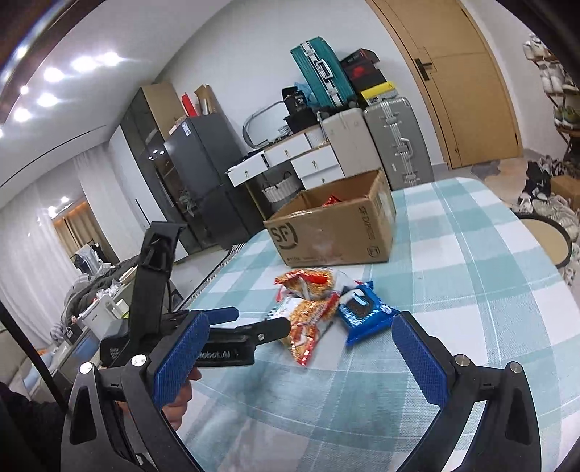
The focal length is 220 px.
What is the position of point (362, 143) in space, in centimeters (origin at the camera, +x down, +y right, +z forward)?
(-81.7, 48.2, 152.8)

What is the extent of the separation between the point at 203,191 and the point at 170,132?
35.12 inches

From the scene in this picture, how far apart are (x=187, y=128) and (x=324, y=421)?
259.0 cm

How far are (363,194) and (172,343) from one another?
1.520 feet

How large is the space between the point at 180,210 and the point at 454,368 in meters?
3.232

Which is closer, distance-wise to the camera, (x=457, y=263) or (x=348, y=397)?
(x=348, y=397)

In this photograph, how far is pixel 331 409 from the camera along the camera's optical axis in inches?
6.85

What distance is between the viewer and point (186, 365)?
7.8 centimetres

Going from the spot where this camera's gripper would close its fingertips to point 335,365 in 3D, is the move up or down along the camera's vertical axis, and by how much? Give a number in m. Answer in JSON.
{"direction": "down", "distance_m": 0.090}

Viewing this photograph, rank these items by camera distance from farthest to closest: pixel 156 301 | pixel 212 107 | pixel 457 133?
pixel 212 107 → pixel 457 133 → pixel 156 301

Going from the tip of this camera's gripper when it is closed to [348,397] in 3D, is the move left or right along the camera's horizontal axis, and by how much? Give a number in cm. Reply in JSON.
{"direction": "right", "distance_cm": 4.7}

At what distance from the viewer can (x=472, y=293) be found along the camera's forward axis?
0.203m

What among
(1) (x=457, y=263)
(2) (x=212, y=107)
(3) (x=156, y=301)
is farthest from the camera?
(2) (x=212, y=107)

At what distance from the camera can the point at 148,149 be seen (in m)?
2.322

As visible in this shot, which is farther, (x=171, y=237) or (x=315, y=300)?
(x=315, y=300)

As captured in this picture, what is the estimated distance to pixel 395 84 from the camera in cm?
150.4

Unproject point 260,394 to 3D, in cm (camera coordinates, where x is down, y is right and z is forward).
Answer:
(16.8, -4.5, 22.1)

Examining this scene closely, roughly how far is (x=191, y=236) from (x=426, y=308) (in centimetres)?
322.2

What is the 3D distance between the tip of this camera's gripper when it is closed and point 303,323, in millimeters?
128

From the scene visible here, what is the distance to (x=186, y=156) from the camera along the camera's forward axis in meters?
2.128

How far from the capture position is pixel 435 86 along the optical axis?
1.347 metres

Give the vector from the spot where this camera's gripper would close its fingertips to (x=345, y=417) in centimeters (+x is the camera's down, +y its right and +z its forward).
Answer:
(11.7, 4.1, 3.1)

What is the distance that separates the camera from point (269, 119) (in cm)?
206.7

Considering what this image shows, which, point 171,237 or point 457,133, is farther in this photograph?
point 457,133

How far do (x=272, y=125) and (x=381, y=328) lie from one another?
2383 mm

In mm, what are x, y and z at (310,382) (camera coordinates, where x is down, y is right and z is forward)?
(144, 12, 213)

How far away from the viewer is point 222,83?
1.972 meters
